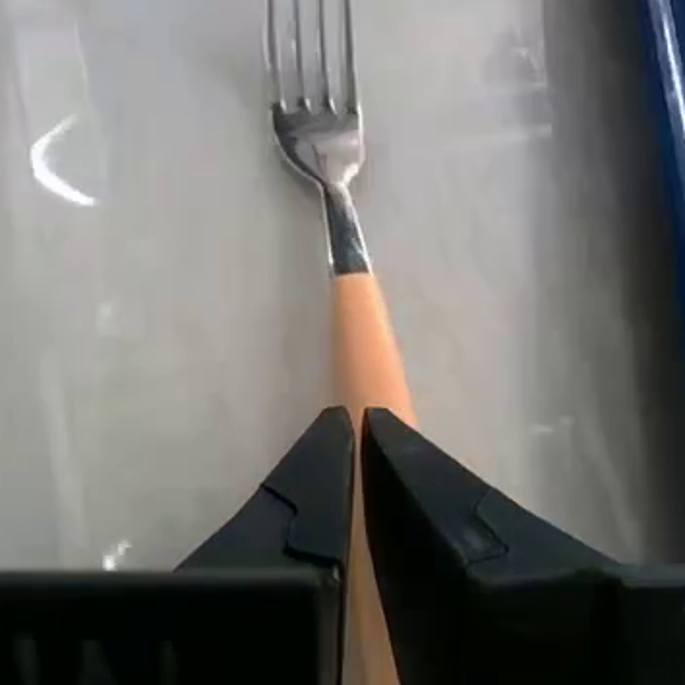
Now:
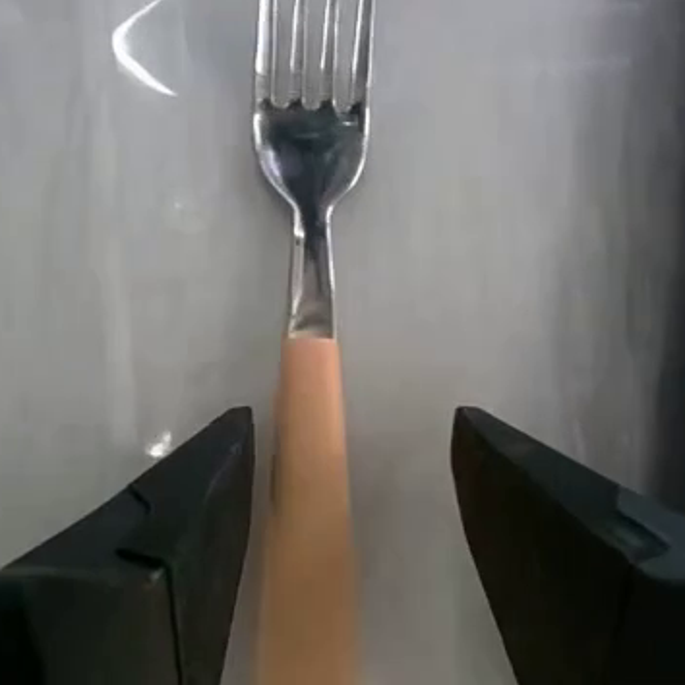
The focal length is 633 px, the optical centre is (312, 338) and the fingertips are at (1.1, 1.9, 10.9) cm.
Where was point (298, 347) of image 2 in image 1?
[343, 288]
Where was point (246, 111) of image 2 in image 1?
[261, 110]
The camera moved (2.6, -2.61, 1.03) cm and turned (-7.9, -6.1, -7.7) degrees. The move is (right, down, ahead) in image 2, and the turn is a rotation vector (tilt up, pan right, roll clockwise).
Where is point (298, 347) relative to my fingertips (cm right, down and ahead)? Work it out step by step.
Match in image 1: (343, 288)
Lens distortion: small
Without the rotation = (343, 288) rotated by (7.9, 6.1, 7.7) degrees = (425, 207)
Shift in y = 207 − 347 = -140 px
Pixels from centre = 207 − 338 = -131 px
Depth = (focal length × move down − pixels from centre × move ahead) ÷ shift = (633 × (-2.61) − (-131) × 1.03) ÷ (-140) = (-1652.13 − (-134.93)) ÷ (-140) = -1517.2 ÷ (-140) = 10.8 cm
Right of the camera = (x − centre x) × depth ÷ focal length = (298 − 312) × 10.8 ÷ 633 = -0.2 cm
Down from the camera = (y − centre y) × depth ÷ focal length = (347 − 338) × 10.8 ÷ 633 = 0.2 cm
Offset = (right, down, depth) − fingertips = (-0.2, 0.2, 10.8) − (1.1, 1.9, 10.9) = (-1.3, -1.7, -0.1) cm
Between the fingers? maybe
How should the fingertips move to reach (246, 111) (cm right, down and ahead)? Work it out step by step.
Match in image 1: (261, 110)
Lens distortion: small
Without the rotation = (261, 110) rotated by (7.9, 6.1, 7.7) degrees = (366, 5)
Shift in x = 366 − 246 = 120 px
Pixels from centre = 366 − 312 = 54 px
Depth = (focal length × move right − pixels from centre × move ahead) ÷ shift = (633 × 2.6 − 54 × 1.03) ÷ 120 = (1645.8 − 55.62) ÷ 120 = 1590.18 ÷ 120 = 13.3 cm
Right of the camera = (x − centre x) × depth ÷ focal length = (246 − 312) × 13.3 ÷ 633 = -1.4 cm
Down from the camera = (y − centre y) × depth ÷ focal length = (111 − 338) × 13.3 ÷ 633 = -4.8 cm
Offset = (right, down, depth) − fingertips = (-1.4, -4.8, 13.3) − (1.1, 1.9, 10.9) = (-2.5, -6.7, 2.4) cm
Between the fingers? no
